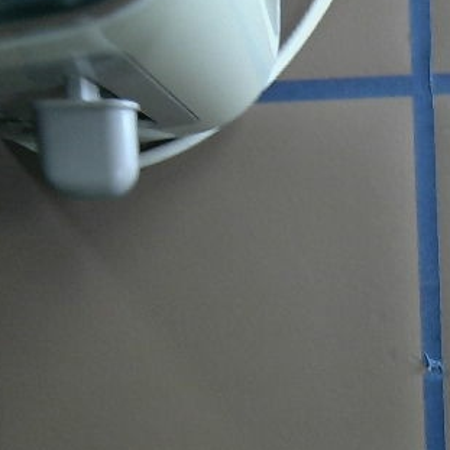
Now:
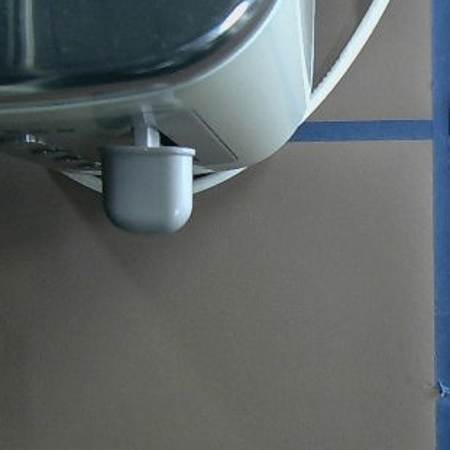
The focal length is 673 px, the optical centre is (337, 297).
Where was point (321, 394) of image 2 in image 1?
[302, 370]
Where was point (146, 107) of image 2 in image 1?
[78, 53]
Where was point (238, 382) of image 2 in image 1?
[213, 361]
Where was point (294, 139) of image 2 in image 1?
[264, 99]
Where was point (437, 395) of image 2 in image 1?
[424, 369]
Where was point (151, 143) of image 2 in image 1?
[87, 96]
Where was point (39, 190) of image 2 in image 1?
out of view
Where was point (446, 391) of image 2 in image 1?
[433, 365]
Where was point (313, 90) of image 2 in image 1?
[281, 44]
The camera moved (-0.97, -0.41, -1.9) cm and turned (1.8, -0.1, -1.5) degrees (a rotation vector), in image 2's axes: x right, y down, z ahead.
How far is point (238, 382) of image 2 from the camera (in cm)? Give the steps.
In image 1: (213, 361)
Lens distortion: small
Corrected for the turn = (213, 361) rotated by (-1.8, 0.1, 1.5) degrees = (212, 379)
Parallax in x = 212 - 238 = -26 px
Pixels from centre = 212 - 337 = -125 px
Depth = (focal length * move right - pixels from centre * move ahead) / parallax = (673 * (-0.97) - (-125) * (-1.9)) / (-26) = (-652.81 - 237.5) / (-26) = -890.31 / (-26) = 34.2 cm
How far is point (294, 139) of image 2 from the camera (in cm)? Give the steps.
In image 1: (264, 99)
Lens distortion: small
Corrected for the turn = (264, 99) rotated by (-1.8, 0.1, 1.5) degrees = (271, 120)
Parallax in x = 271 - 294 = -23 px
Pixels from centre = 271 - 337 = -66 px
Depth = (focal length * move right - pixels from centre * move ahead) / parallax = (673 * (-0.97) - (-66) * (-1.9)) / (-23) = (-652.81 - 125.4) / (-23) = -778.21 / (-23) = 33.8 cm
